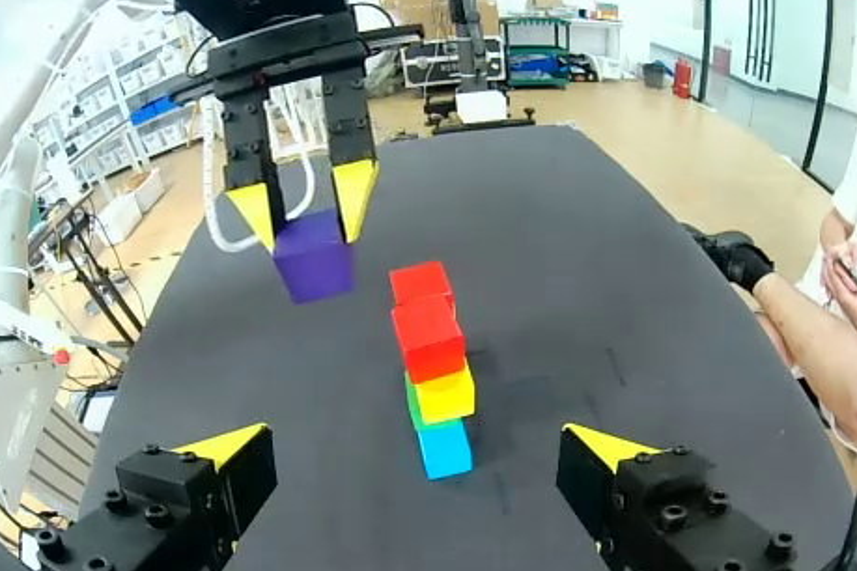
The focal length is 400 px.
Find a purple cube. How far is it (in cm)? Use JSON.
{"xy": [312, 254], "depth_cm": 16.7}
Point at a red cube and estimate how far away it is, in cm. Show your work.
Location: (428, 333)
Edges: (418, 298), (442, 375)
Apparent size = sqrt((442 - 418)^2 + (375 - 298)^2) = 81 px
Actual size ≈ 4.2 cm
Depth = focal length * actual size / apparent size = 400 * 4.2 / 81 = 20.7 cm
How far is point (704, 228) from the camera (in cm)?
169.4
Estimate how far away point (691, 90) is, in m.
3.423
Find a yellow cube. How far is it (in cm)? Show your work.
Location: (445, 398)
Edges: (419, 404), (472, 386)
Apparent size = sqrt((472 - 419)^2 + (404 - 386)^2) = 56 px
Actual size ≈ 3.0 cm
Depth = focal length * actual size / apparent size = 400 * 3.0 / 56 = 21.4 cm
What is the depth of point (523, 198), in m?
0.497
